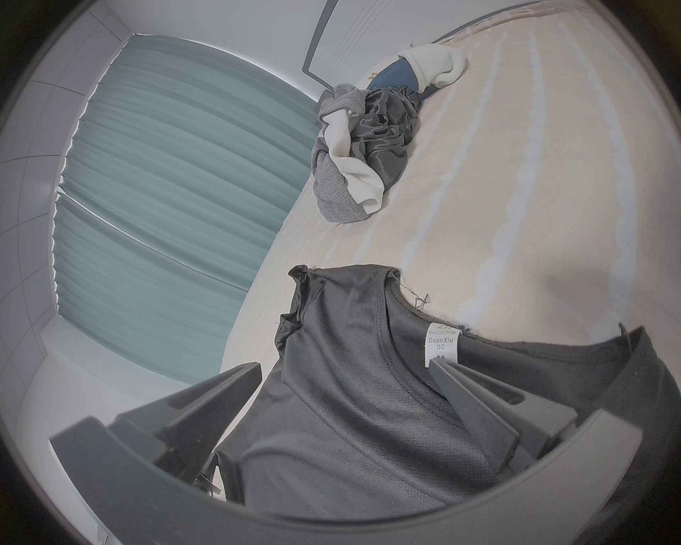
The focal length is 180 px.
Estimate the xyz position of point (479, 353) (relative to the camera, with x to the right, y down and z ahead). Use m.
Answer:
(0.074, 0.043, 0.078)

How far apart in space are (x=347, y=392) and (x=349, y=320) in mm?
69

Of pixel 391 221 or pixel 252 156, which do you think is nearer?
pixel 391 221

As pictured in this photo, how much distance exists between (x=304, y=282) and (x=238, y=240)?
1.37 metres

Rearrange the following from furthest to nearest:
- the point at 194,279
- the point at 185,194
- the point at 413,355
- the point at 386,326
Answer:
the point at 194,279, the point at 185,194, the point at 386,326, the point at 413,355

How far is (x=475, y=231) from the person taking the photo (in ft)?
0.38

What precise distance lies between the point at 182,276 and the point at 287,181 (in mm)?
1229

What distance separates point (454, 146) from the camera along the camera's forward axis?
16.1cm

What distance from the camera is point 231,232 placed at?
134.6 cm

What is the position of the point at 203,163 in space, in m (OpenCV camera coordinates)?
(-1.029, -0.828, 1.061)

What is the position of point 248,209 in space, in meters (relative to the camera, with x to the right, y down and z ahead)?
(-0.729, -0.505, 1.325)

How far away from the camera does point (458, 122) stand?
0.17 metres

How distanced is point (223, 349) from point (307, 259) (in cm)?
197.5

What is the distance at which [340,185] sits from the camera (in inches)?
9.56

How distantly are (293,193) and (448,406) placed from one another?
1571 millimetres

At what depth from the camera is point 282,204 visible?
140.9 centimetres

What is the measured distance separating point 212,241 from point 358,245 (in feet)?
5.01

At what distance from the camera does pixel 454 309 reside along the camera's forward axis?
109 mm

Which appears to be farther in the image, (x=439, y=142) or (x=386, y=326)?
(x=439, y=142)

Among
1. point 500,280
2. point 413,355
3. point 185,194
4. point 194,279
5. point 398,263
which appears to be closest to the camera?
point 500,280

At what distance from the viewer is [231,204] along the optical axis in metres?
1.27

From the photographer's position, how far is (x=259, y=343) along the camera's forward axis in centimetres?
44.6

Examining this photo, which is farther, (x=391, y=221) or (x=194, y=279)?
(x=194, y=279)
